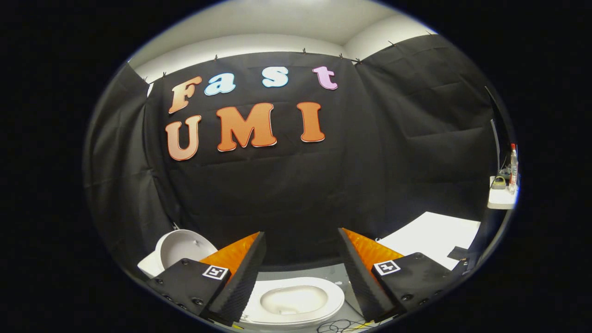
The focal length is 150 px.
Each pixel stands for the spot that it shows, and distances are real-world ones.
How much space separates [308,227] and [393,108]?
4.176 feet

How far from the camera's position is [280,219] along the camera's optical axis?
985 mm

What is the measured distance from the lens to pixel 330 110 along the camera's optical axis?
1080 mm

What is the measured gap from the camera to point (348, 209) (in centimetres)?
107.5

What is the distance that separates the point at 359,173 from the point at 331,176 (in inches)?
9.06

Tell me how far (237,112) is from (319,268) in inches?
61.58

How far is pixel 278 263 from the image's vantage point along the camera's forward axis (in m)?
1.024

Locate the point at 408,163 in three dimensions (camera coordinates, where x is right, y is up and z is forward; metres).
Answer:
(0.796, 0.074, 0.905)

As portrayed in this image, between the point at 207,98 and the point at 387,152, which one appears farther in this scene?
the point at 387,152

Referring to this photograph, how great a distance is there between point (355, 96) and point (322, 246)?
58.15 inches

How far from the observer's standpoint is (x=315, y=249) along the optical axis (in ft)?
3.452

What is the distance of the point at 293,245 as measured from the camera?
40.23 inches

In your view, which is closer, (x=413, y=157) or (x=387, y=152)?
(x=413, y=157)

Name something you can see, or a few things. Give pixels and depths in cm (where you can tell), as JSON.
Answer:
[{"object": "black cloth wall", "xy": [296, 194], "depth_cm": 99.5}, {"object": "white lid", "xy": [182, 247]}, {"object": "white toilet", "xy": [296, 303]}]

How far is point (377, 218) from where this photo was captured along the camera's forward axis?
3.577ft

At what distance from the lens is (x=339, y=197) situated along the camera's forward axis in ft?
3.481

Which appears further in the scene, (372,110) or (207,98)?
(372,110)

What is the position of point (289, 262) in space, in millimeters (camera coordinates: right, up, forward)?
(-84, -835, 1034)
